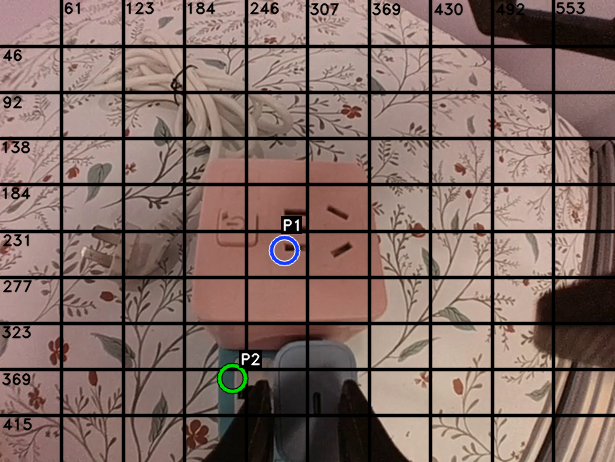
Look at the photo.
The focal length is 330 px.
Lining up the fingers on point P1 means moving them 0.7 centimeters to the left and 3.8 centimeters up.
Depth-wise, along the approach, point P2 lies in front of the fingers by 2.8 centimeters.
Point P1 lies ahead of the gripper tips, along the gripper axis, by 2.6 centimeters.
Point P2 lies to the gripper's left.
